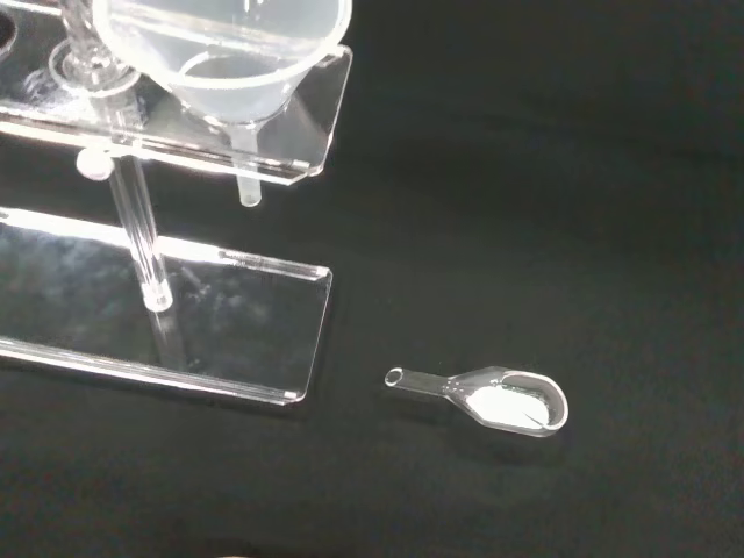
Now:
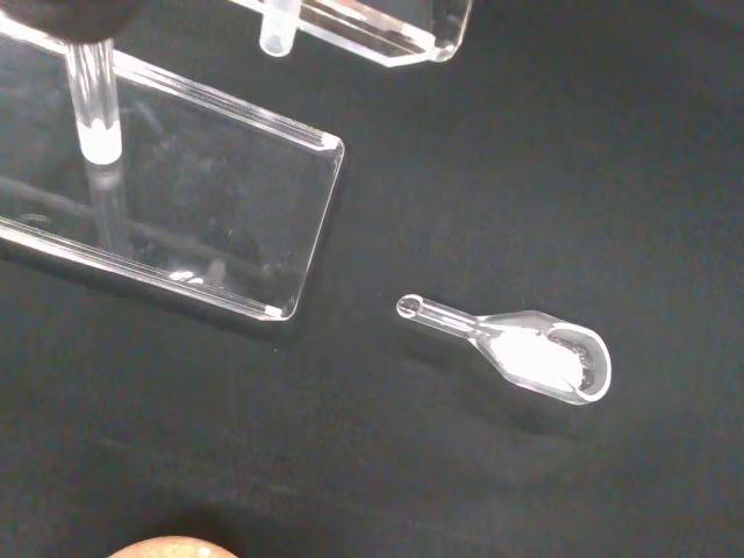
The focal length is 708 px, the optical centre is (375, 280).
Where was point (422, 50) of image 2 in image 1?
[304, 171]
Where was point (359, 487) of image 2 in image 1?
[372, 522]
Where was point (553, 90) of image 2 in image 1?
[492, 208]
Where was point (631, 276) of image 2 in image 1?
[580, 334]
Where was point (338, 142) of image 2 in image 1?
[328, 271]
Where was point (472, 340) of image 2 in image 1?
[447, 396]
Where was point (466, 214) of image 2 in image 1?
[434, 306]
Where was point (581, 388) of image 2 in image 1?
[548, 424]
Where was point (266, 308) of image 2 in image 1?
[285, 394]
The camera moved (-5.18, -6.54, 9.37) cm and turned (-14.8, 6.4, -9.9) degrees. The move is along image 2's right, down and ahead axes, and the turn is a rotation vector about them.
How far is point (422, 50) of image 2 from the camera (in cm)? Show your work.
Same point in image 1: (304, 171)
Lens distortion: small
Without the rotation = (304, 171) rotated by (14.8, -6.4, 9.9) degrees = (253, -51)
Parallax in x = 253 - 422 = -169 px
Pixels from centre = 253 - 375 = -122 px
Depth = (focal length × move right - pixels from centre × move ahead) / parallax = (708 × (-5.18) - (-122) × 9.37) / (-169) = (-3667.44 - (-1143.14)) / (-169) = -2524.3 / (-169) = 14.9 cm
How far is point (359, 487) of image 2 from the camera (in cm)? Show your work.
Same point in image 1: (372, 522)
Lens distortion: small
Without the rotation = (372, 522) rotated by (14.8, -6.4, 9.9) degrees = (270, 322)
Parallax in y = 322 - 487 = -165 px
Pixels from centre = 322 - 280 = 42 px
Depth = (focal length × move down - pixels from centre × move ahead) / parallax = (708 × (-6.54) - 42 × 9.37) / (-165) = (-4630.32 - 393.54) / (-165) = -5023.86 / (-165) = 30.4 cm
